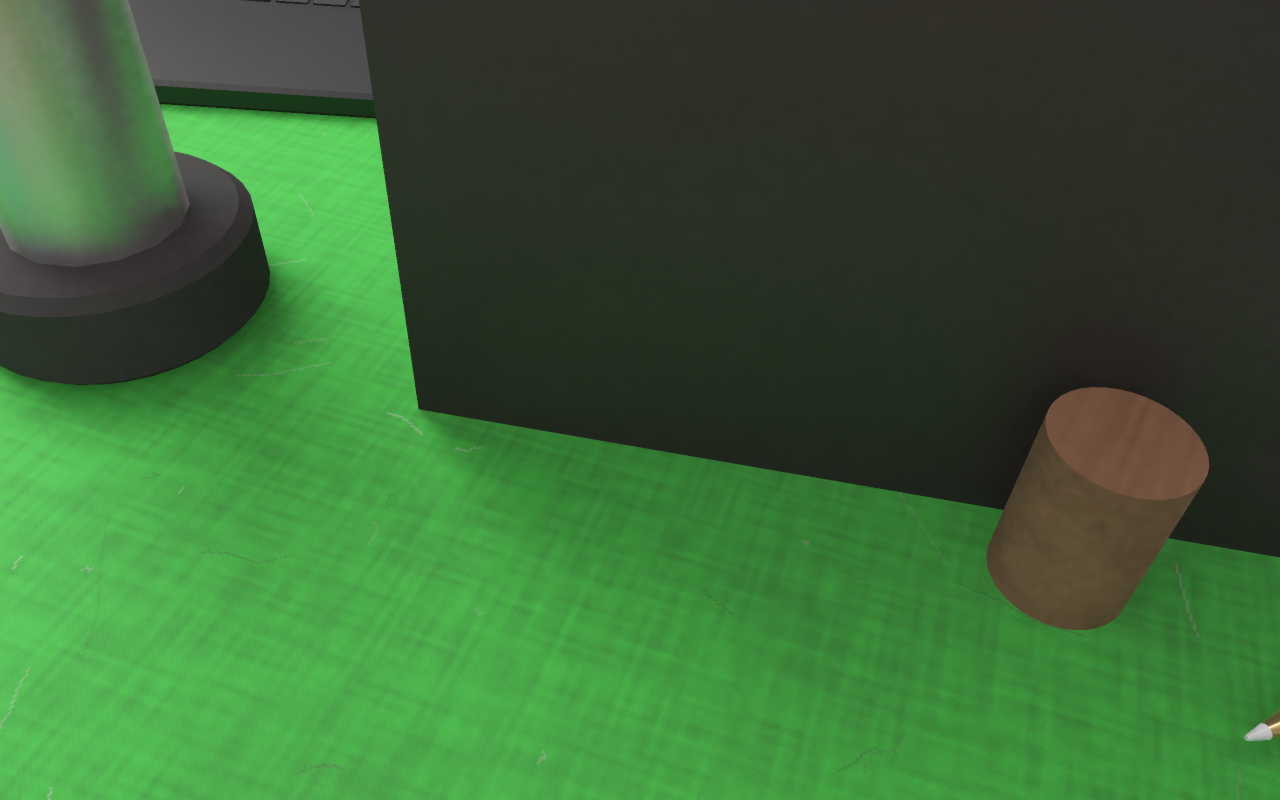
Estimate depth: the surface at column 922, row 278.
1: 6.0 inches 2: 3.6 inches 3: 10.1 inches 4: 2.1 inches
3
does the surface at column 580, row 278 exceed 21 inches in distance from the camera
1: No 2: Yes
1
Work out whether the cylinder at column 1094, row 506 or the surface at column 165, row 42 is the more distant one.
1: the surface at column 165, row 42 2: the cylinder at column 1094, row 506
1
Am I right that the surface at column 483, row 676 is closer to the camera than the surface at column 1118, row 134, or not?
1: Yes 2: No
2
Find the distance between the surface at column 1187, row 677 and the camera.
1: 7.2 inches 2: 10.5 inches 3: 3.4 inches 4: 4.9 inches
2
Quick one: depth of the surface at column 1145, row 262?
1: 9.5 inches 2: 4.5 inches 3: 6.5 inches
1
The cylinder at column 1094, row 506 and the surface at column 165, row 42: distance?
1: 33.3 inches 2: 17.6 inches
2
